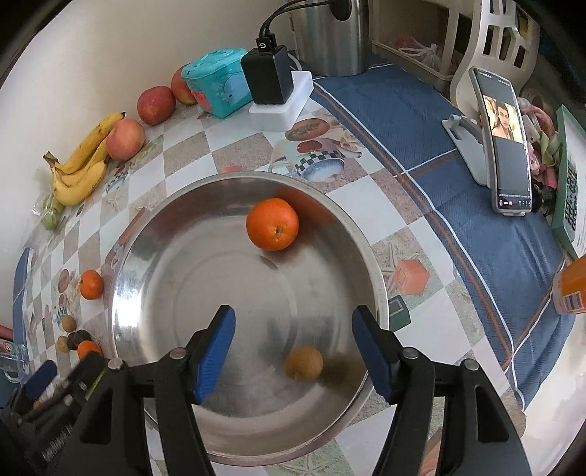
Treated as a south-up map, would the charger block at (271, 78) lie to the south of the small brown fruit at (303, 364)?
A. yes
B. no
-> A
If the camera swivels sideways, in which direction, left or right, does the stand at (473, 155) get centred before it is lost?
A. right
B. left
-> A
